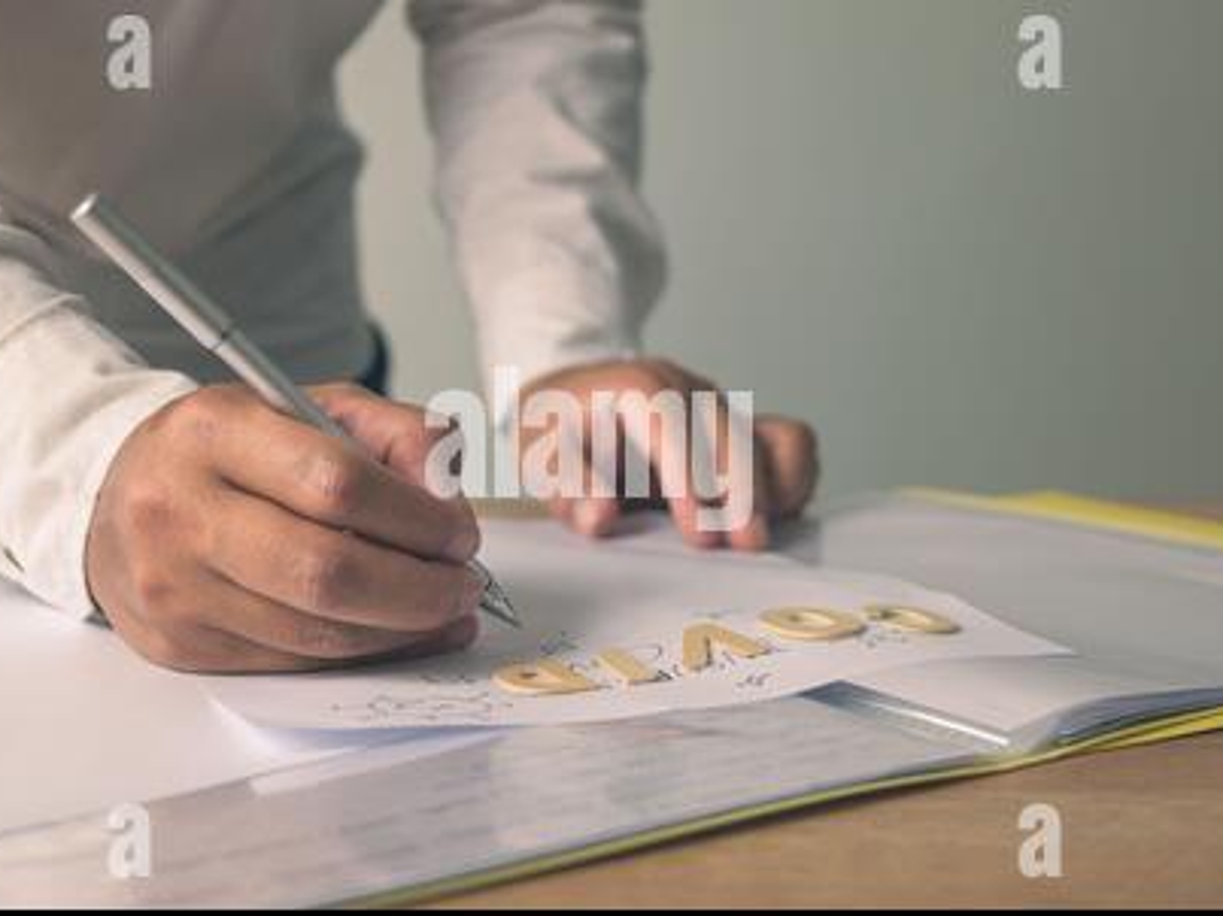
### What would a ruler say the silver pen at [226, 341] is, lengthwise?
141 mm.

